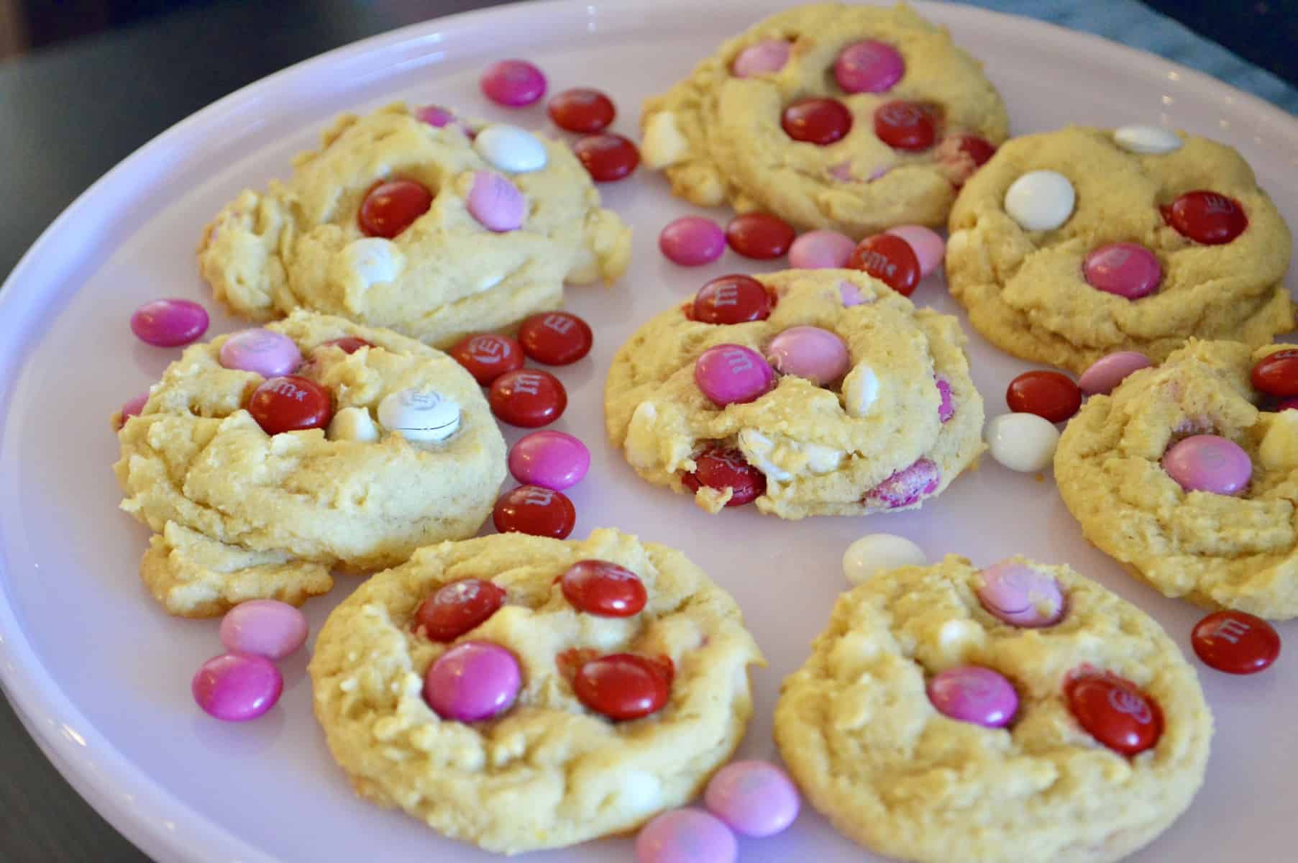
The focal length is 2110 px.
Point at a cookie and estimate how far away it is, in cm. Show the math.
Position in the image: (544, 713)
Edges: (318, 701), (746, 682)
Size in pixels = √((746 - 318)² + (701 - 682)²) = 428 px
Physical size ≈ 5.9 cm
Distance = focal length · physical size / size in pixels = 2110 · 5.9 / 428 = 29.1 cm
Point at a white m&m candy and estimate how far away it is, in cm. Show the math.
Position in the image: (419, 414)
Edges: (379, 409), (459, 421)
Size in pixels = √((459 - 379)² + (421 - 409)²) = 81 px
Physical size ≈ 1.2 cm
Distance = focal length · physical size / size in pixels = 2110 · 1.2 / 81 = 31.3 cm
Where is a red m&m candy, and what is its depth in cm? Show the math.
Position in the image: (1114, 711)
Edges: (1068, 680), (1157, 741)
Size in pixels = √((1157 - 1068)² + (741 - 680)²) = 108 px
Physical size ≈ 1.5 cm
Distance = focal length · physical size / size in pixels = 2110 · 1.5 / 108 = 29.3 cm
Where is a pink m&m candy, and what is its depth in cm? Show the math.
Position in the image: (472, 682)
Edges: (423, 696), (518, 669)
Size in pixels = √((518 - 423)² + (696 - 669)²) = 99 px
Physical size ≈ 1.3 cm
Distance = focal length · physical size / size in pixels = 2110 · 1.3 / 99 = 27.7 cm
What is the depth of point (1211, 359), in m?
0.337
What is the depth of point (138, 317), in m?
0.360
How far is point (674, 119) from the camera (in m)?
0.399
